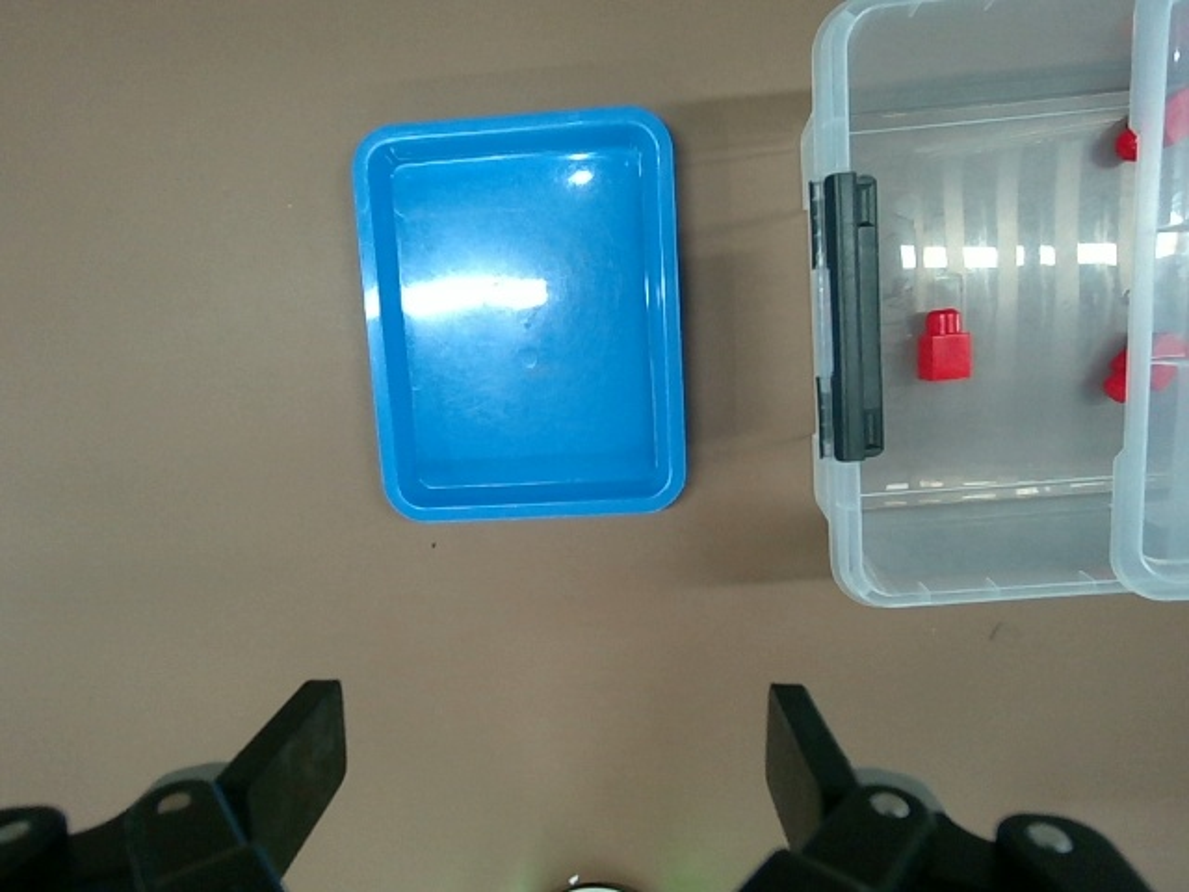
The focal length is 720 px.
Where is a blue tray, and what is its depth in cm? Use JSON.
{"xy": [517, 236], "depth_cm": 61.8}
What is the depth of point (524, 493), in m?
0.644
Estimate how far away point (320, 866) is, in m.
0.727
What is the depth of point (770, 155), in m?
0.599
